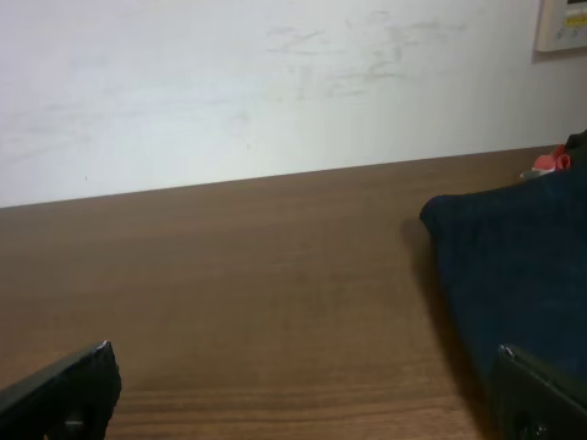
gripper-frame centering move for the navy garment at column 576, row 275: right: 24 centimetres, down: 12 centimetres
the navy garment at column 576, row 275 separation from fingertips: 35 centimetres
